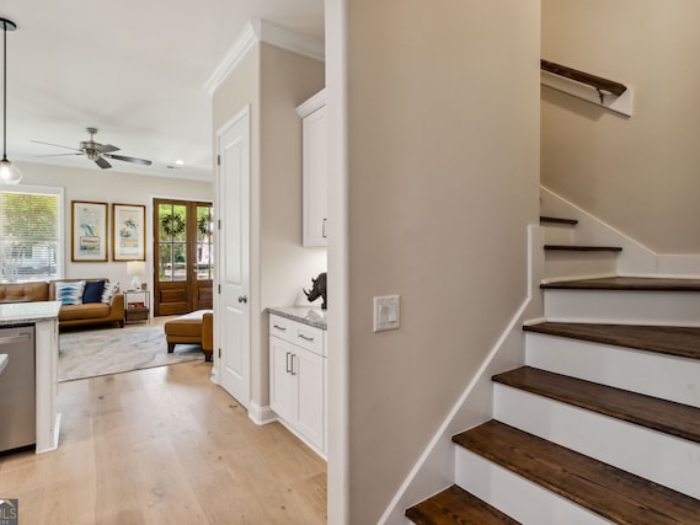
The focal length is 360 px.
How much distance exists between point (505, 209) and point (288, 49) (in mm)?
2167

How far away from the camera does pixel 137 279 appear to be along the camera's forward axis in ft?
21.6

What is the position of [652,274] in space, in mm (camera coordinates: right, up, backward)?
(1901, -77, -2382)

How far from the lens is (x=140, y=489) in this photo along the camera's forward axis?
191 centimetres

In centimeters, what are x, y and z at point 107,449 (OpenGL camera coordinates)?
(-159, -122, -230)

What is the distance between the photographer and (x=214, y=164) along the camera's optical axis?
3555mm

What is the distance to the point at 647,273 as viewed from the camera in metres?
2.39

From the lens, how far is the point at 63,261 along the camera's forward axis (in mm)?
6169

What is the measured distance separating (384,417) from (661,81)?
2.66 m

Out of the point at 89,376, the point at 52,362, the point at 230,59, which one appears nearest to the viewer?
the point at 52,362

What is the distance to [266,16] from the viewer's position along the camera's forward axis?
2.60 metres

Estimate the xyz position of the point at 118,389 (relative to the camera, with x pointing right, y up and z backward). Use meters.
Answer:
(-2.19, -1.20, -3.34)

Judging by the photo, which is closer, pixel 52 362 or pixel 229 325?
pixel 52 362

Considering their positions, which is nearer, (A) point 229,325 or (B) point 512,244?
(B) point 512,244

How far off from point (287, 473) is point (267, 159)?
2.12 metres

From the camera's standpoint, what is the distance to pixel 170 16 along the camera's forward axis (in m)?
2.55

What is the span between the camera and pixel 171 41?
2.84m

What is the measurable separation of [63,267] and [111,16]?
17.3 ft

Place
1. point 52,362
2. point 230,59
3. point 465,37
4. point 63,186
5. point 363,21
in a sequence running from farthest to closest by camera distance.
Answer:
1. point 63,186
2. point 230,59
3. point 52,362
4. point 465,37
5. point 363,21

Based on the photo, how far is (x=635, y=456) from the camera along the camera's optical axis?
120 centimetres

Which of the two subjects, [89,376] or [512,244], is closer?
[512,244]

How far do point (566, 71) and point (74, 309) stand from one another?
6.83 metres

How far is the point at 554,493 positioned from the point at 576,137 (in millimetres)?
2409
